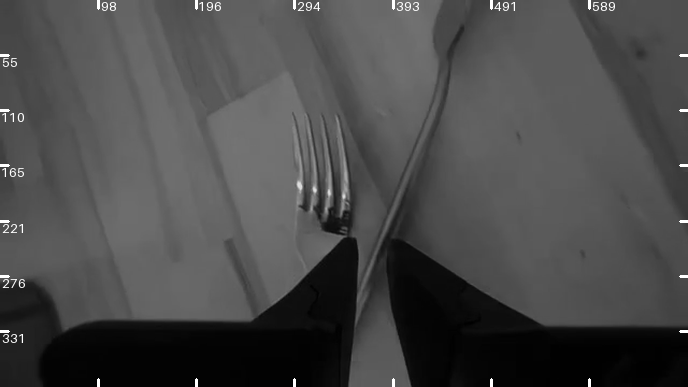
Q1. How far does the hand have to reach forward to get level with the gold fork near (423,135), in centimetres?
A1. I'd say 2.4 cm.

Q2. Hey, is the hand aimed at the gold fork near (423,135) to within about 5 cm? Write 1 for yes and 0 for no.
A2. 1

